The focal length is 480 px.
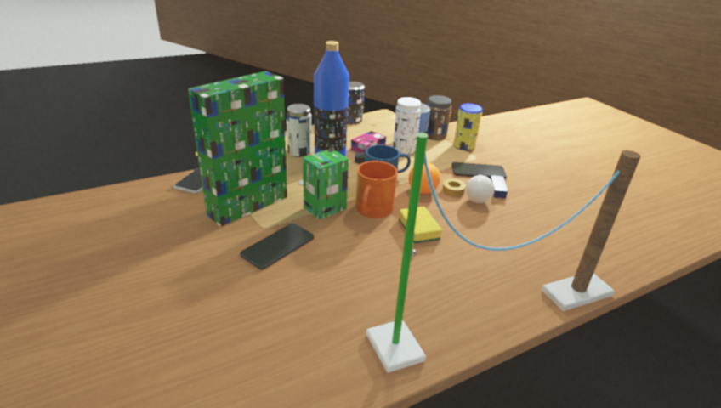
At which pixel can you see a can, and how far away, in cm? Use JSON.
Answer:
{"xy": [355, 103], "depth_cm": 148.8}

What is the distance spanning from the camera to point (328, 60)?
1165 millimetres

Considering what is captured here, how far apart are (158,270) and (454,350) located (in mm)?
558

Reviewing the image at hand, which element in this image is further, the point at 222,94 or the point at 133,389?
the point at 222,94

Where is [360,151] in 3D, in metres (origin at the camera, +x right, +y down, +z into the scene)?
(-0.001, -0.147, 1.354)

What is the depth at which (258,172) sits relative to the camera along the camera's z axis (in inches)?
41.14

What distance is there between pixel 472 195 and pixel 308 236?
0.407 metres

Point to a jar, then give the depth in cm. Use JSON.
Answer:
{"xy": [298, 130], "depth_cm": 127.3}

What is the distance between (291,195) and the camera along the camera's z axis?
115.1cm

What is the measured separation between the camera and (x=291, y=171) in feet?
4.114

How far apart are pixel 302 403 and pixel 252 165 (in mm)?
520

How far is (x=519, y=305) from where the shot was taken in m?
0.874

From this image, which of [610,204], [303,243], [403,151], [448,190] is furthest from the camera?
[403,151]

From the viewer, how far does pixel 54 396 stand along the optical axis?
673 millimetres

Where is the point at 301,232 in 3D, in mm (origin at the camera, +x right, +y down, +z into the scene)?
(-125, 60, 1016)

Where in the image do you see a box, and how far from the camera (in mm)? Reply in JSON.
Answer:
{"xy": [499, 187], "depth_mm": 1193}

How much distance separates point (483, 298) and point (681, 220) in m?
0.616

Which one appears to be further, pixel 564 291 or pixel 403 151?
pixel 403 151

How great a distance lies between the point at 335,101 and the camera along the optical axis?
119.8 cm

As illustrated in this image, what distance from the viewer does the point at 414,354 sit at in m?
0.750
